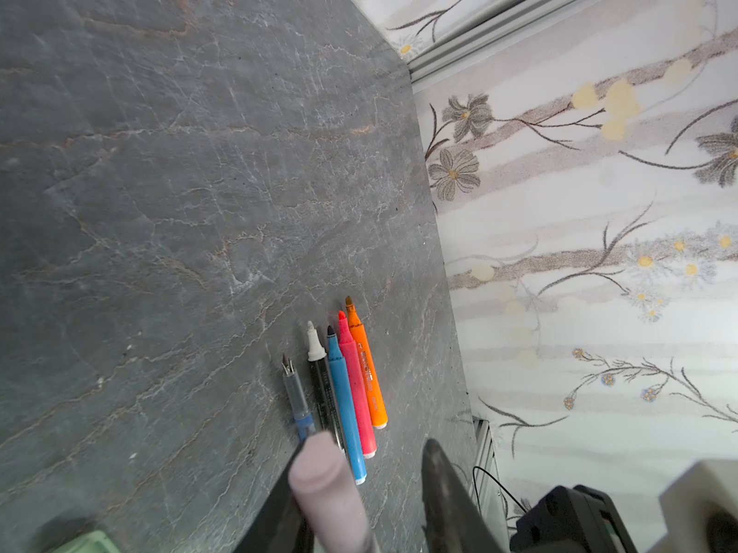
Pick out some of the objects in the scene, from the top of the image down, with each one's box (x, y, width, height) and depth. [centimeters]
orange marker: [346, 296, 42, 133], 28.1 cm
pink marker: [339, 311, 38, 148], 25.7 cm
black marker: [307, 321, 38, 132], 22.5 cm
blue marker: [327, 326, 39, 159], 24.0 cm
clear pen: [282, 354, 34, 87], 20.5 cm

